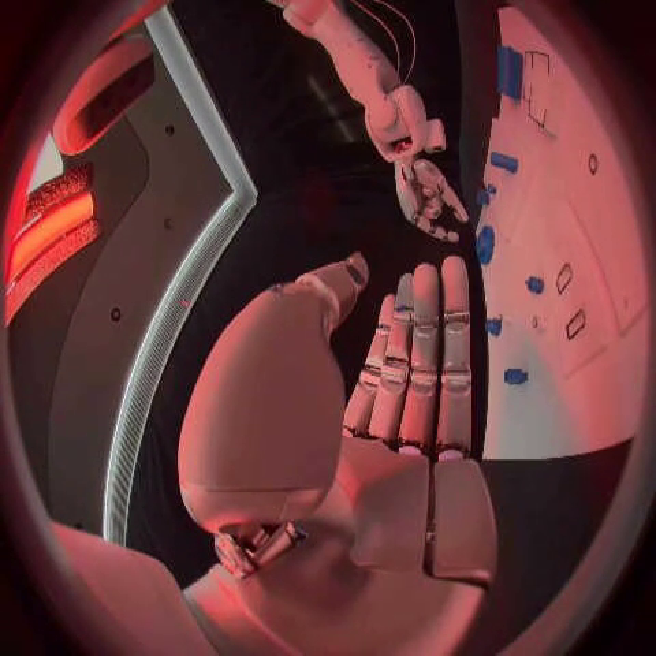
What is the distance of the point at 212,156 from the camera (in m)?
0.827

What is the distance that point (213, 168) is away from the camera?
2.853 feet
